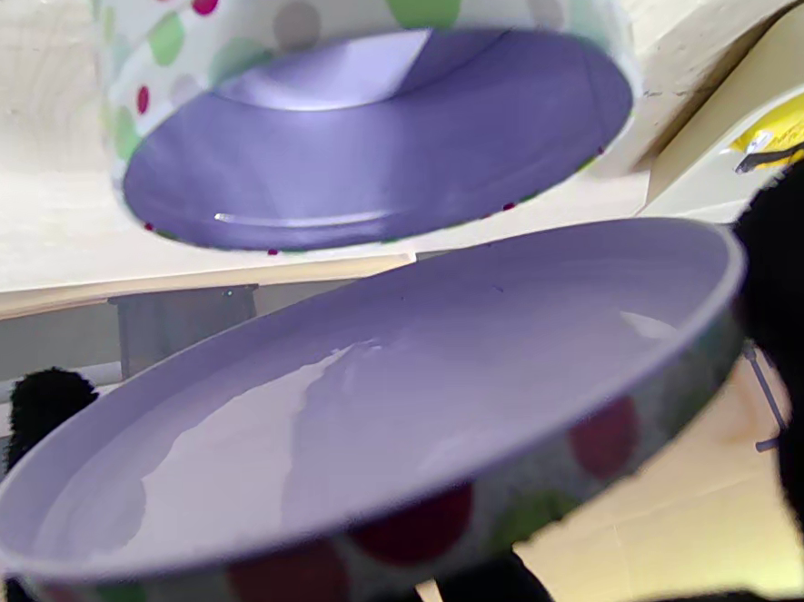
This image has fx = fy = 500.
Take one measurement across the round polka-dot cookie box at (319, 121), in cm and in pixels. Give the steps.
True size ≈ 11.7 cm
Edge pixels: (104, 121), (631, 121)
Apparent size = 631 - 104 = 527 px
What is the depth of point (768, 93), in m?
0.200
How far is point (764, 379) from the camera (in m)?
0.620
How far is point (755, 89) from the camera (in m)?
0.210
